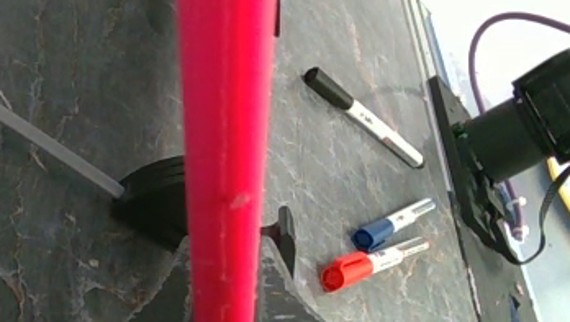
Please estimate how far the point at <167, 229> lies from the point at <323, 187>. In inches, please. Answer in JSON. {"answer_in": 6.1}
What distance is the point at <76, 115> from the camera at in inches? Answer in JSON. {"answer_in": 9.6}
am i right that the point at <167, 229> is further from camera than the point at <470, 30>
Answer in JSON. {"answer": false}
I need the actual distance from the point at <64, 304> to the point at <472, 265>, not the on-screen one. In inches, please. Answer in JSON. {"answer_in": 15.4}
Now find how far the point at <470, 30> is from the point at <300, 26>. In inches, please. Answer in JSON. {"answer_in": 20.2}
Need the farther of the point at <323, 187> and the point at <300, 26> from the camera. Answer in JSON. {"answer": "point at <300, 26>"}
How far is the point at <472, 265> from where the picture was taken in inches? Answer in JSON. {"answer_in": 21.0}
